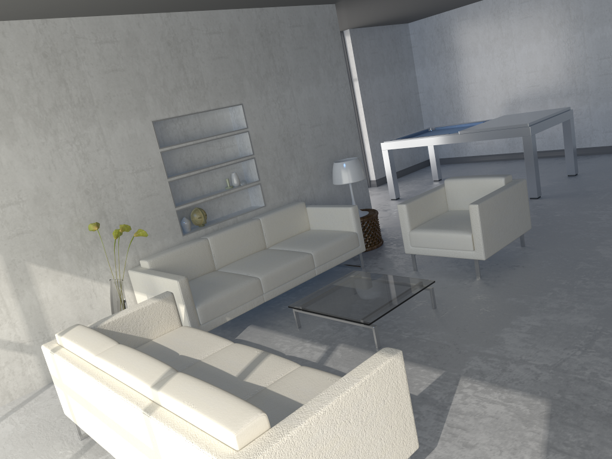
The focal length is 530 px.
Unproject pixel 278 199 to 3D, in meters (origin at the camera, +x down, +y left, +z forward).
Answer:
(-0.30, 0.27, 5.23)

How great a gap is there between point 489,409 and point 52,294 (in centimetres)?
304

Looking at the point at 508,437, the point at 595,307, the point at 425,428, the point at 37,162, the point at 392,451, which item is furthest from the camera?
the point at 37,162

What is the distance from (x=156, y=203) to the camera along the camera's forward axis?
436 cm

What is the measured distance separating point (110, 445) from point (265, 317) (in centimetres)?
187

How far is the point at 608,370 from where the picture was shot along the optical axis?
2.63m

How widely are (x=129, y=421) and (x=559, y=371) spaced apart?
208 centimetres

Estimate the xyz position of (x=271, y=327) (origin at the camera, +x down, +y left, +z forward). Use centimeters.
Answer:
(74, 26, 400)

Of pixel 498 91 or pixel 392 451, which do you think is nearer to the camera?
pixel 392 451

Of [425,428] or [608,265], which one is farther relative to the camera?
[608,265]

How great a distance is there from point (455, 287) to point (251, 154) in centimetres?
224

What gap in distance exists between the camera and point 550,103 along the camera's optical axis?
309 inches

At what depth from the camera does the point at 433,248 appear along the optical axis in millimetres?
4313

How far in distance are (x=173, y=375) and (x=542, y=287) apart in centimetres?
271

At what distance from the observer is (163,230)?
441 cm

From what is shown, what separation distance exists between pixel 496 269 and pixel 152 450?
305 centimetres

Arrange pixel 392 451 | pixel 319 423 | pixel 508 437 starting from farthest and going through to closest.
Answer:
pixel 508 437 > pixel 392 451 > pixel 319 423

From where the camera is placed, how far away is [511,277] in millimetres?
3981

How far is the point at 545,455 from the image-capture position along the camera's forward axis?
2162 millimetres

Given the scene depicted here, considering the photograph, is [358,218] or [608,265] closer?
[608,265]

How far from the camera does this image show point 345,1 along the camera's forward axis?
5634mm

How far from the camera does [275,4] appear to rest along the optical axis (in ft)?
16.4

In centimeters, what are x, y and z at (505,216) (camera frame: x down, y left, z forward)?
(-10, -158, 418)
